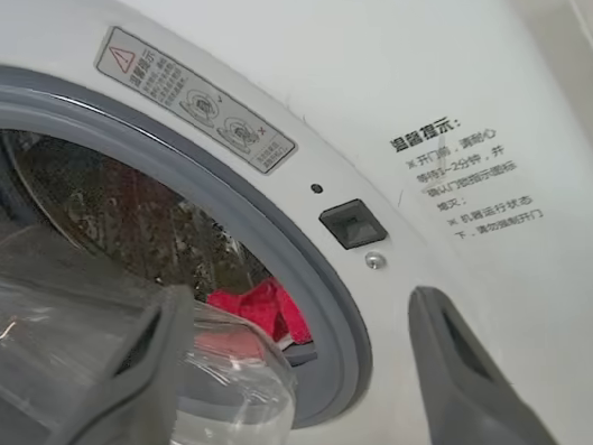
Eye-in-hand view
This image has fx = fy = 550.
- I wonder if pixel (546, 146) is further away from the camera than pixel (7, 123). Reply YES or NO.
- NO
- camera to pixel (225, 209) distance pls
(in millimetres) Answer in a sentence.
- The scene depth at pixel (225, 209) is 248 millimetres.
- What is the direct line distance between pixel (7, 123) and pixel (350, 399), in millimetres? Answer in a sentence.
- Between pixel (7, 123) and pixel (350, 399), the distance is 254 millimetres.
- Find the depth of pixel (285, 235). (in millimetres) Answer in a sentence.
- The z-distance from the camera to pixel (285, 235) is 254 millimetres.
